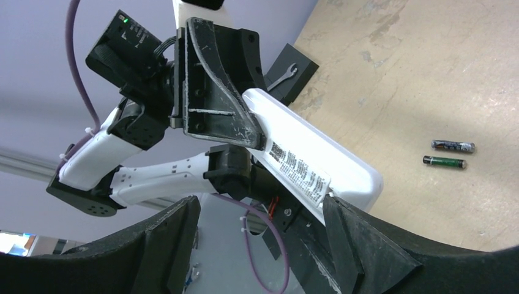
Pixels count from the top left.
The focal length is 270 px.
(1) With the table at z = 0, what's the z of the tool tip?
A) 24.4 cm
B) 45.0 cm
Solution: A) 24.4 cm
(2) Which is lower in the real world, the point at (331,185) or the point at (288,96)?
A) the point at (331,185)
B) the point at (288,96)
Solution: B) the point at (288,96)
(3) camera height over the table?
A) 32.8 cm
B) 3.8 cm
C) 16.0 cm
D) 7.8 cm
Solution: A) 32.8 cm
